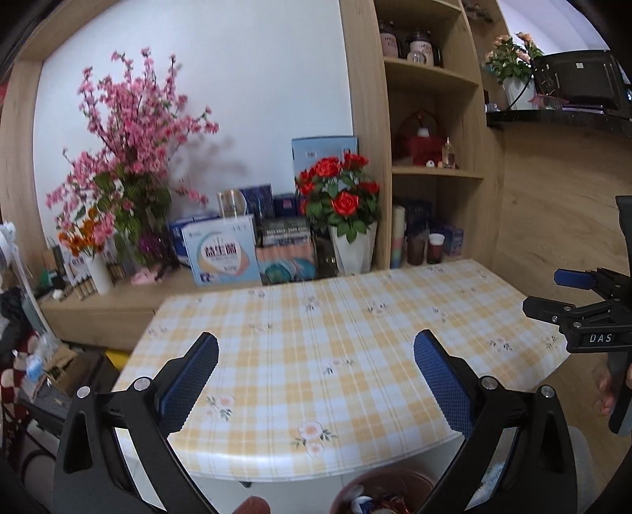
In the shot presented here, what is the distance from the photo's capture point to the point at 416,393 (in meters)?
0.379

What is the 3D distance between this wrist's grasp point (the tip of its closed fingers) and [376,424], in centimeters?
32.8

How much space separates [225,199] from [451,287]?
86.5 centimetres

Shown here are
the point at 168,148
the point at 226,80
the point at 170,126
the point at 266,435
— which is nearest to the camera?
the point at 266,435

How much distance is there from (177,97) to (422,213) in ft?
4.224

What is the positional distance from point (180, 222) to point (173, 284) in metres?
0.281

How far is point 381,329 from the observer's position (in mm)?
558

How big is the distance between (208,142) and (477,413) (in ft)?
3.868

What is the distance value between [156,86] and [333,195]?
88.7 cm

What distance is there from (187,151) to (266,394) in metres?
1.046

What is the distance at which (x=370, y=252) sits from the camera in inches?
33.31

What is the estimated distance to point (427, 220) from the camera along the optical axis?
3.529ft

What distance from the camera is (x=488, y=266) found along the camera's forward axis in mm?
879

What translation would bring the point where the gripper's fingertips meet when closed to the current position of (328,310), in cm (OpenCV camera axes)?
(3.8, 9.5, 51.7)

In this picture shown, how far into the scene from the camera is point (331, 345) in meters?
0.526

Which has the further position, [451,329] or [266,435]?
[451,329]

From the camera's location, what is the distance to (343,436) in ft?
1.050

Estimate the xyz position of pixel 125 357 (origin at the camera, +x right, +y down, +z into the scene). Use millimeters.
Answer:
(-950, 475, 882)

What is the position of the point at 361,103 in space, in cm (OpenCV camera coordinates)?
(18.3, -61.6, 78.6)

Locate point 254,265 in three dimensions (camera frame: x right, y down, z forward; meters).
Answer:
(-0.220, 0.010, 0.872)

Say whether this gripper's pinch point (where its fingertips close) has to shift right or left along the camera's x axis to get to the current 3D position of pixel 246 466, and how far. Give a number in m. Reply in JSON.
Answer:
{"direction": "left", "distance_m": 0.108}

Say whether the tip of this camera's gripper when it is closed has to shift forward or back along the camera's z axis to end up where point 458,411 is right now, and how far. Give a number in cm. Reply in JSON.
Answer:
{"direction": "back", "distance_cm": 6.6}

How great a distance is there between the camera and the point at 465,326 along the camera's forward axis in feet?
1.710

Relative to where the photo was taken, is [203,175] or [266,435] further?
[203,175]

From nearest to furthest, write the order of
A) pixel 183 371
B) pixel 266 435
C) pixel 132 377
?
pixel 183 371 < pixel 266 435 < pixel 132 377

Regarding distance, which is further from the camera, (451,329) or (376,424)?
(451,329)

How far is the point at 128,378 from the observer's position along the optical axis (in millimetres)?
407
